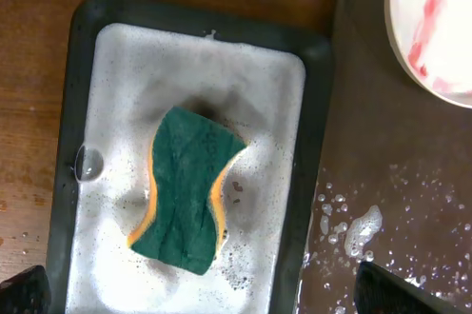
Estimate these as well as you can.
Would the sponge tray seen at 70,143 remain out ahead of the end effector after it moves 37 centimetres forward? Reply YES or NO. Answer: NO
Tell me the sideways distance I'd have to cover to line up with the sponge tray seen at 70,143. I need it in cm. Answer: left by 10.4
